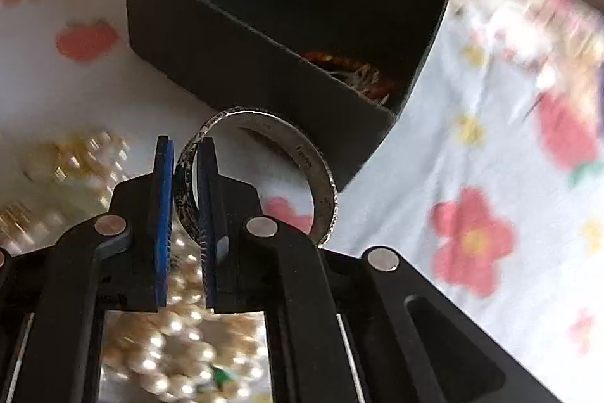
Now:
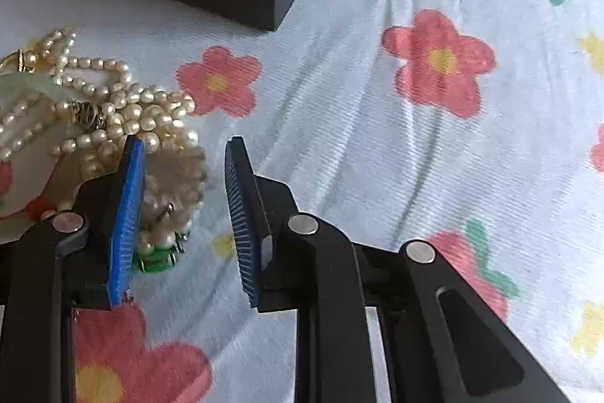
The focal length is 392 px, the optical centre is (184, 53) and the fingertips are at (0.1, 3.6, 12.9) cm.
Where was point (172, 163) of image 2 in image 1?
[224, 330]
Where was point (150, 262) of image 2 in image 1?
out of view
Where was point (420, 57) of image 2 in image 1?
[459, 237]
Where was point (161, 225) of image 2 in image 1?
[210, 390]
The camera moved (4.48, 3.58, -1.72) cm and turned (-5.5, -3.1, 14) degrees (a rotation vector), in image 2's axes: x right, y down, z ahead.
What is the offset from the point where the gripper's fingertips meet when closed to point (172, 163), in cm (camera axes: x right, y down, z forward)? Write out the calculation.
In image 1: (224, 330)
Lens distortion: too large to triangulate
Depth by eye ≈ 12.4 cm
Right of the camera = (x − centre x) × depth ÷ focal length = (172 − 184) × 12.4 ÷ 392 = -0.4 cm
Down from the camera = (y − centre y) × depth ÷ focal length = (163 − 53) × 12.4 ÷ 392 = 3.5 cm
From the fingertips = (right, down, depth) − fingertips = (-0.4, 3.5, 12.4) − (0.1, 3.6, 12.9) = (-0.5, -0.1, -0.5) cm
Would the fingertips close on that exact spot? yes
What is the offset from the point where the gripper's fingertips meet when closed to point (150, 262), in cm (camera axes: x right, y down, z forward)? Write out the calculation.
In image 1: out of view, so can't triangulate
Depth by eye ≈ 10.9 cm
Right of the camera ≈ -1.1 cm
Down from the camera ≈ 6.5 cm
From the fingertips = (right, down, depth) − fingertips = (-1.1, 6.5, 10.9) − (0.1, 3.6, 12.9) = (-1.2, 2.9, -2.0) cm
Would the fingertips close on that exact spot? no
